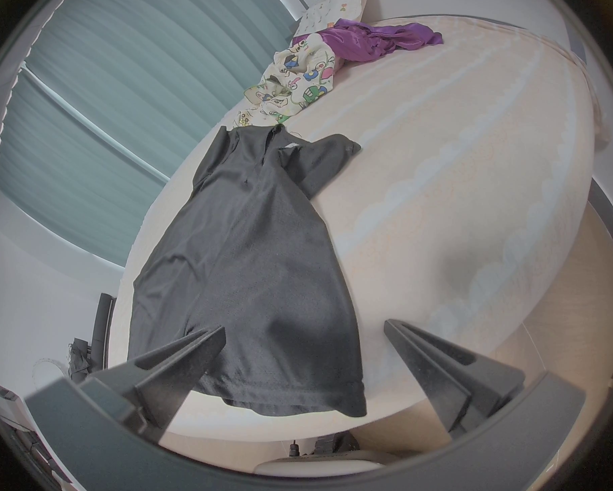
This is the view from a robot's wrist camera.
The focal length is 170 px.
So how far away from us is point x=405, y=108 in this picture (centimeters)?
13.9 cm.
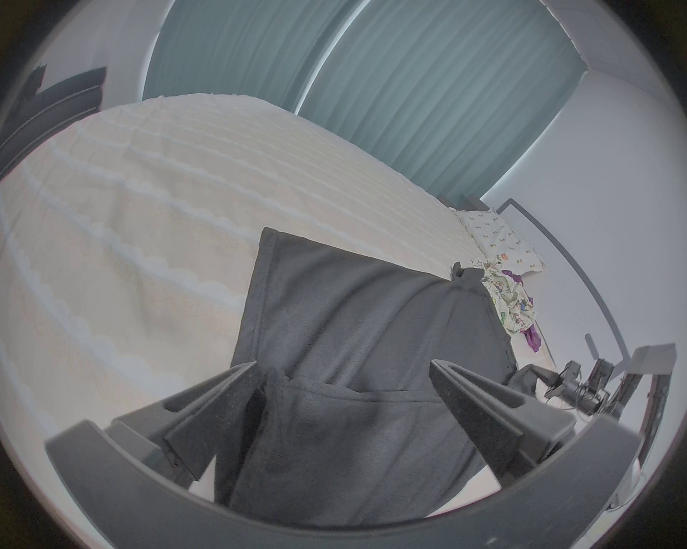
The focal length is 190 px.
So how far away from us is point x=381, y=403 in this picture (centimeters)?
13.2 cm.
